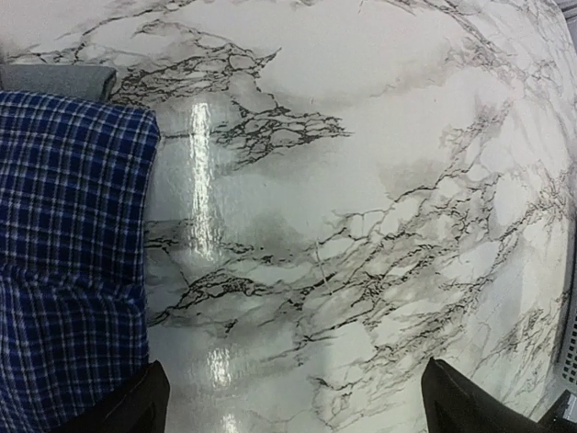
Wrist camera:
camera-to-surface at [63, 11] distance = 0.10 m
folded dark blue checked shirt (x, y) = [62, 263]
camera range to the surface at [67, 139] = 0.07 m
